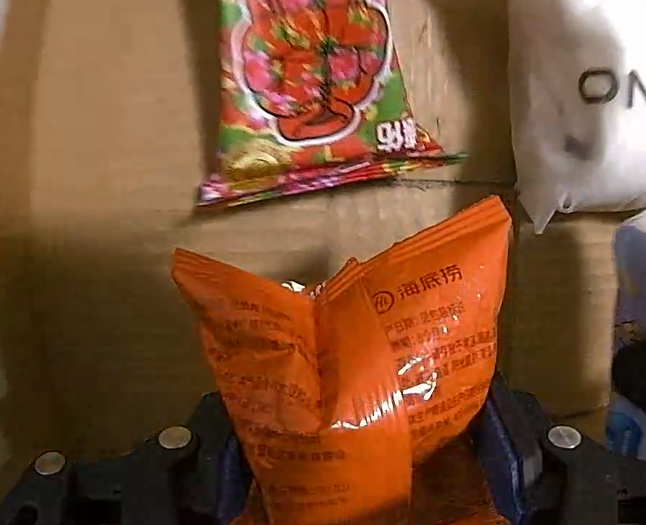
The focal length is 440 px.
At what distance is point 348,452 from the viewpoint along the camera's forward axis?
0.08 m

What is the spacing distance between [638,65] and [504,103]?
68 millimetres

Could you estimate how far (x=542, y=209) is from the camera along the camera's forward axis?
14.3cm

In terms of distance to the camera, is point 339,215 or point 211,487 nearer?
point 211,487

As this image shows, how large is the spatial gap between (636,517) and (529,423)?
3.1 centimetres

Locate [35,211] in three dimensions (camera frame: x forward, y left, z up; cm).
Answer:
(14.9, 11.5, 1.8)

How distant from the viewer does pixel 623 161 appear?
0.12m

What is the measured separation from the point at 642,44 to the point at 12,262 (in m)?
0.24

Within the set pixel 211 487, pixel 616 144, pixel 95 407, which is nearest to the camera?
pixel 211 487

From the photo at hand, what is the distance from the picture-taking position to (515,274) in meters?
0.19

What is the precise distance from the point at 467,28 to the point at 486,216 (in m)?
0.12

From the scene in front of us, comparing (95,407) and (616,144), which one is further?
(95,407)

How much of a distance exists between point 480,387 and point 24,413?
6.32 inches

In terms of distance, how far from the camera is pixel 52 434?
0.505ft

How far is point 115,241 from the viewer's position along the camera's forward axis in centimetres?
15.7

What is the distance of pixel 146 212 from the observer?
0.16 metres

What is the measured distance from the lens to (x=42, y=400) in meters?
0.15

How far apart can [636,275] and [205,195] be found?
144 millimetres

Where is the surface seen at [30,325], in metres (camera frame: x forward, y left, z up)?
(0.148, 0.118, -0.027)

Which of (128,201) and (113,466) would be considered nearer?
(113,466)

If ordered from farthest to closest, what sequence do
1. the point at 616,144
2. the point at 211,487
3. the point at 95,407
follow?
the point at 95,407, the point at 616,144, the point at 211,487

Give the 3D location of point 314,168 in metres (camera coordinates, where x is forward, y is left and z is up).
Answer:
(0.143, 0.003, 0.031)

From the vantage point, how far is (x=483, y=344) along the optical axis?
0.283ft
